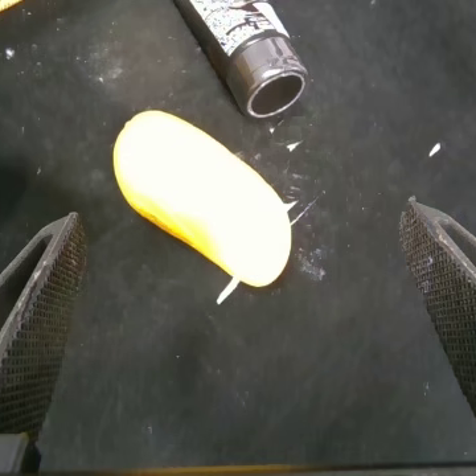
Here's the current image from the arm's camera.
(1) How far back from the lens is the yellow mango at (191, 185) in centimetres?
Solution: Approximately 22.6 centimeters.
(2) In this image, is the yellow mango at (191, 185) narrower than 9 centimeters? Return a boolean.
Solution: True
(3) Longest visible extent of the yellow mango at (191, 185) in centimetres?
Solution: Approximately 11.5 centimeters.
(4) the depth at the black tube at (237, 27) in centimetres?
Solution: Approximately 27.3 centimeters.
